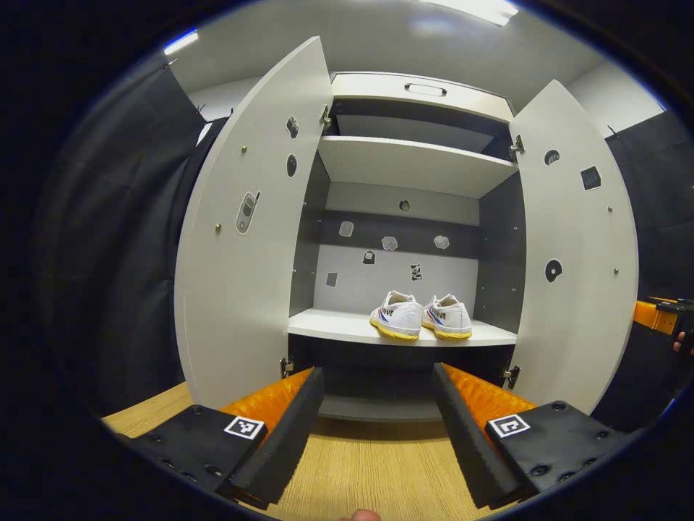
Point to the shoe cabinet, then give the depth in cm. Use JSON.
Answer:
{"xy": [414, 163], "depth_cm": 52.6}

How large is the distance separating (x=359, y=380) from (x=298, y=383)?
0.555 m

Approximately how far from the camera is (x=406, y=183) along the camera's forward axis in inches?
26.06

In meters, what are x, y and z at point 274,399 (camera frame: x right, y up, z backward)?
(-0.042, -0.083, -0.099)

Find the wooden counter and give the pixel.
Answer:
(370, 470)

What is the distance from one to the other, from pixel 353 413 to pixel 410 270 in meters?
0.472

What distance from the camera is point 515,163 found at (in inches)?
16.37

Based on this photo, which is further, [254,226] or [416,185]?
[416,185]

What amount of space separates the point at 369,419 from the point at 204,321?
0.421 metres

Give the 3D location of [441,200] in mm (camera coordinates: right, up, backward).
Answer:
(300, 225, -679)

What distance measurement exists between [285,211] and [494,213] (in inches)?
21.69

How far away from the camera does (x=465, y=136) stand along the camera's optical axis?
552 millimetres

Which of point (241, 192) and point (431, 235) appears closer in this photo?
point (241, 192)

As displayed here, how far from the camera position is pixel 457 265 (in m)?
0.652

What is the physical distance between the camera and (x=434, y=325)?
1.441 ft

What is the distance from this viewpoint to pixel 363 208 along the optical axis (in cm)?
70.1

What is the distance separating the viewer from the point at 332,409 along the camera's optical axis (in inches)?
16.49

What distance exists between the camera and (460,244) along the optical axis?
0.658 meters

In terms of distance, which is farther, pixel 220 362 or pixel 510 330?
pixel 510 330
